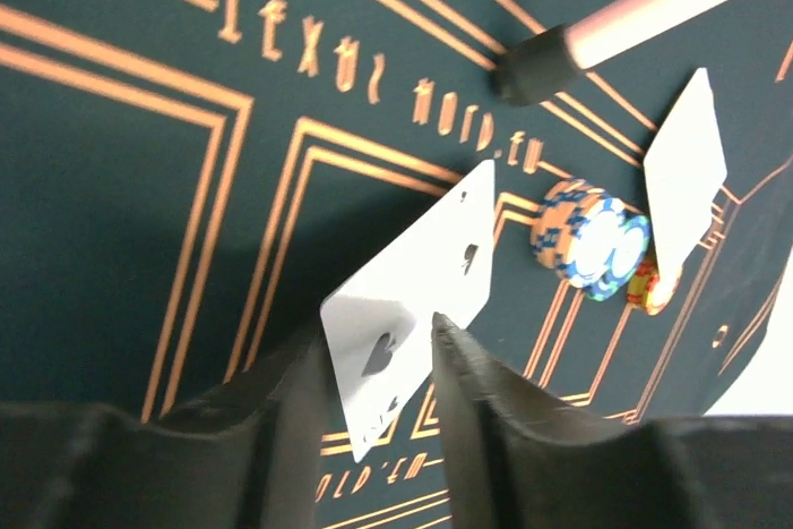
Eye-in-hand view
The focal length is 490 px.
How much more forward travel do the fingers need to be level with the foremost card @ (427, 276)? Measure in centimeters. About 1.9 cm.
How far forward is the protruding card @ (683, 161), measured from the fingertips along where the gripper points? Measure in centimeters. About 13.8 cm.
State the lateral offset of the foremost card @ (427, 276) with respect to the gripper tips. Measure in centimeters. Right: 1.5 cm.
how far is the protruding card @ (683, 161) off the gripper centerline, left or right? Measure in centimeters. Right: 16.4 cm.
